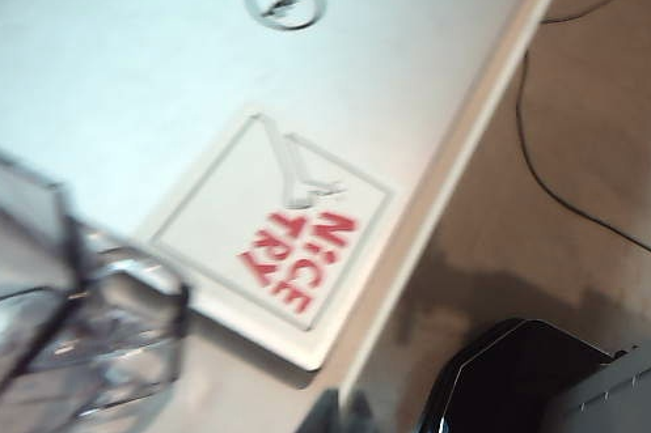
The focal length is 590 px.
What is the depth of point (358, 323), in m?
0.27
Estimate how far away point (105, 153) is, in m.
0.26
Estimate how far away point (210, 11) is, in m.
0.31
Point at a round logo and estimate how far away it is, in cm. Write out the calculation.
Location: (283, 1)
Edge pixels: (245, 1), (324, 1)
Size in pixels = 324 − 245 = 79 px
Real size ≈ 4.2 cm
Distance from the camera = focal length × real size / size in pixels = 590 × 4.2 / 79 = 31.4 cm
